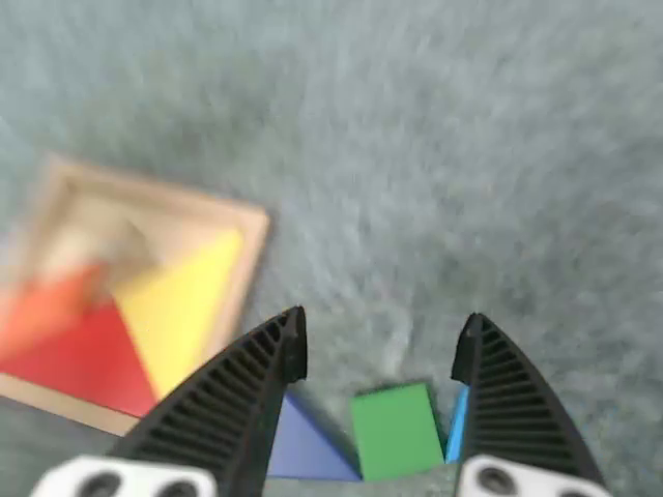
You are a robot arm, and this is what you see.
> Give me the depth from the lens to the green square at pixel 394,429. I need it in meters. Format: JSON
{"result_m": 0.220}
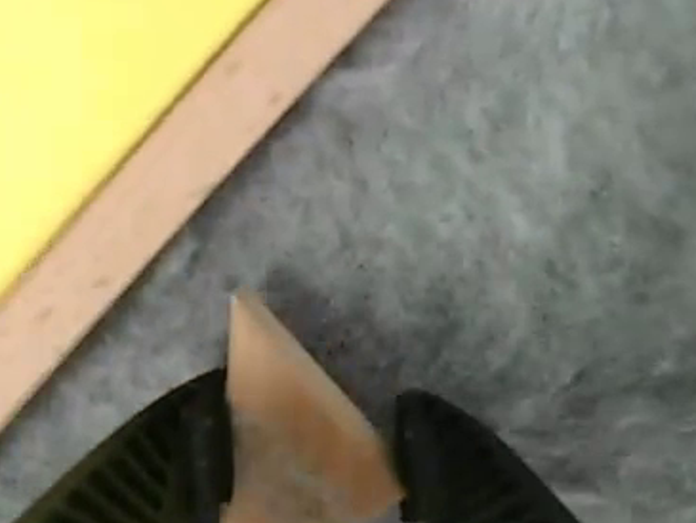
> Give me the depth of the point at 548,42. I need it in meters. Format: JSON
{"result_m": 0.128}
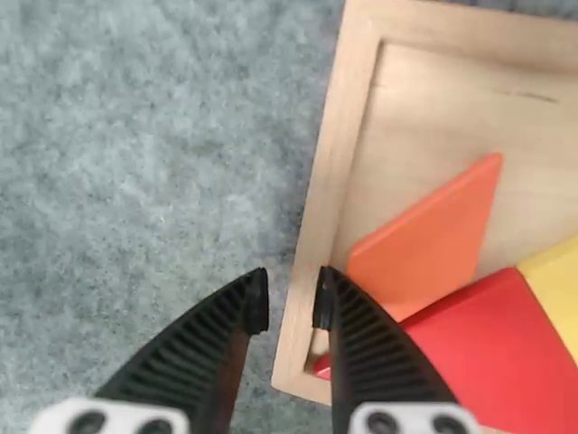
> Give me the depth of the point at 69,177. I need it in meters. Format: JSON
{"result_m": 0.164}
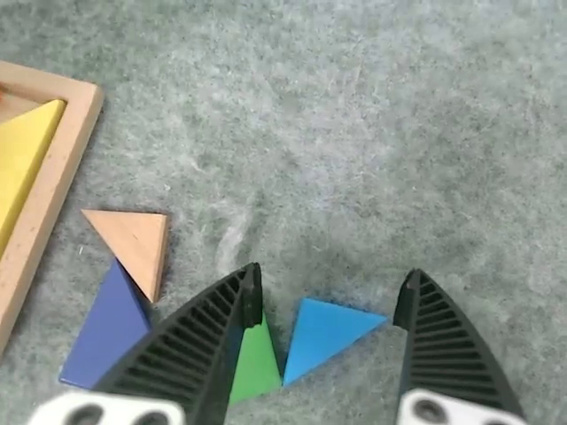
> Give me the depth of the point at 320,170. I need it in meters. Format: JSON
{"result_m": 0.188}
